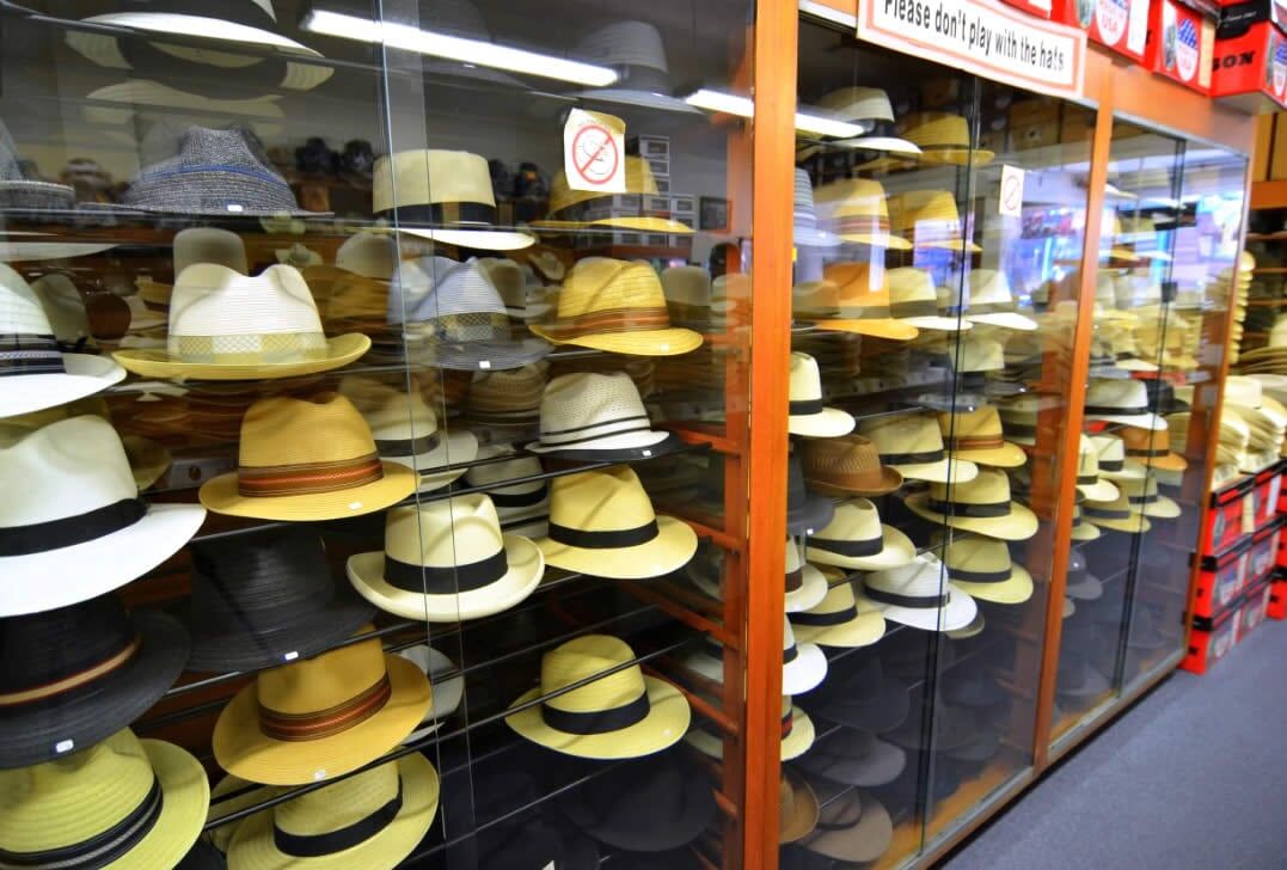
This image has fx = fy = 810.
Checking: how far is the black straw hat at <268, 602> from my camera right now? Roughly 1.017 m from the viewpoint.
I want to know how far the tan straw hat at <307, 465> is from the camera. Roughly 1.010 m from the viewpoint.
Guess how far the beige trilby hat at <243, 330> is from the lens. About 0.963 m from the camera.
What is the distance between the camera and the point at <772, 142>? About 1.252 m.
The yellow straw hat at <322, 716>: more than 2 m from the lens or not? no
